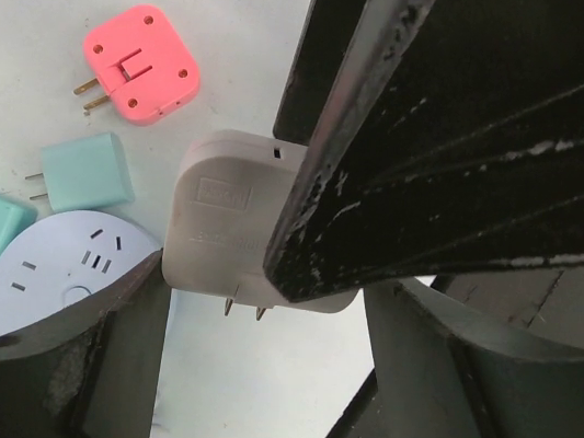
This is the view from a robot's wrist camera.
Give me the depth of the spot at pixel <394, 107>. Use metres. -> ~0.066 metres.
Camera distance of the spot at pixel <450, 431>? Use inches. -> ~3.0 inches.
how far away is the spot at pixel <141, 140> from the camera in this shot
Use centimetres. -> ~27.0 centimetres.
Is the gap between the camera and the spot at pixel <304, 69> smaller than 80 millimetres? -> Nope.
